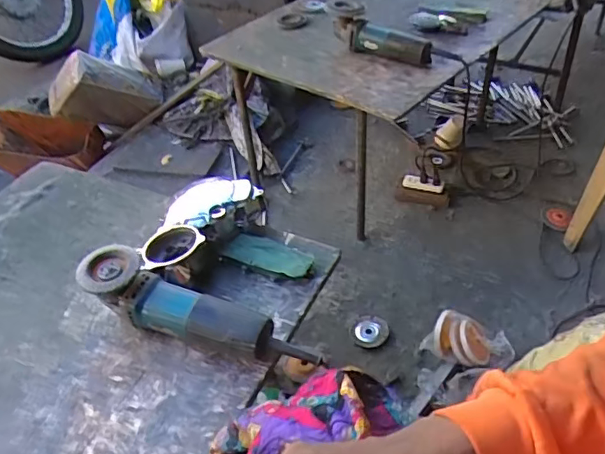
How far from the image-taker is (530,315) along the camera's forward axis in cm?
126.4

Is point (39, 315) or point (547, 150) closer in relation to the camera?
point (39, 315)

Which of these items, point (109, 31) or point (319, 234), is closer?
point (319, 234)

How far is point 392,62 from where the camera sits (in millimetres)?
1397

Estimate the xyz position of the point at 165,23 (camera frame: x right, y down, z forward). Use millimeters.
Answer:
(-582, -868, 2258)

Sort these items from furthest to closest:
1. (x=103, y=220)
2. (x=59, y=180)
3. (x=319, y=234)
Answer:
(x=319, y=234) > (x=59, y=180) > (x=103, y=220)

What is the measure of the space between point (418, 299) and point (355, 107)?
19.23 inches

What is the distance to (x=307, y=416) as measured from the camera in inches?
17.24

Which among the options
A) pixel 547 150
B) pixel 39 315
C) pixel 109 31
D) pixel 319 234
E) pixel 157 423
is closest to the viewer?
pixel 157 423

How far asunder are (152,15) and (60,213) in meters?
1.65

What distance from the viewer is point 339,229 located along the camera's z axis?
1.52 metres

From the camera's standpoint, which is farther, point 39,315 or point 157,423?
point 39,315

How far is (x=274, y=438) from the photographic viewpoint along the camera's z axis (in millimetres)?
427

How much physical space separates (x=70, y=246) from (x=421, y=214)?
3.268ft

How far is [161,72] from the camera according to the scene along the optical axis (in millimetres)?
2271

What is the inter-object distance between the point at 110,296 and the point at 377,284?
0.78 meters

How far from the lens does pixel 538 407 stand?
333mm

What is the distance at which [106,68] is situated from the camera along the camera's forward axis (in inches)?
79.91

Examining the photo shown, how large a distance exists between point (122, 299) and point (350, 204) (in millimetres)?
966

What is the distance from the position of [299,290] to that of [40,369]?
376 millimetres

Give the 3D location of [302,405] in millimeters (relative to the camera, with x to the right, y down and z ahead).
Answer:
(0, 156, 462)

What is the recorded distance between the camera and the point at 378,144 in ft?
6.21

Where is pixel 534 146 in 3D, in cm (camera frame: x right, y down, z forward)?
(86.3, -30.1, 197.6)
